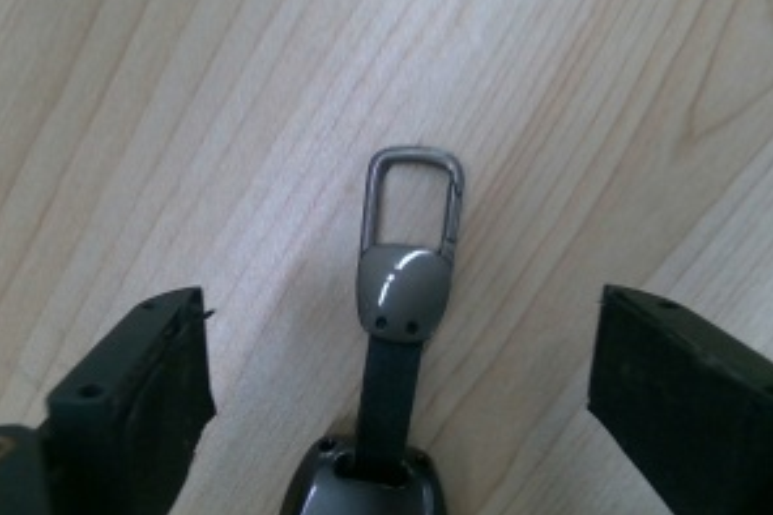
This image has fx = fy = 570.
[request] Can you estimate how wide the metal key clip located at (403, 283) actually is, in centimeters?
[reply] 2.1 cm
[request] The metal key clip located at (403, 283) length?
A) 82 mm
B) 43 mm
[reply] B
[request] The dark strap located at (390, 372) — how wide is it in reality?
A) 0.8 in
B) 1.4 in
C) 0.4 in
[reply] C
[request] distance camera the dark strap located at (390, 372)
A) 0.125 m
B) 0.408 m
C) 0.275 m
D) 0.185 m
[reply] A
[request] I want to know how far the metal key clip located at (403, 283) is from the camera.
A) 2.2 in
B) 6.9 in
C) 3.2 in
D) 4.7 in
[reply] D
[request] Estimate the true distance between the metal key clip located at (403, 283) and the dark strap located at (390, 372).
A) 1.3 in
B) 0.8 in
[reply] B
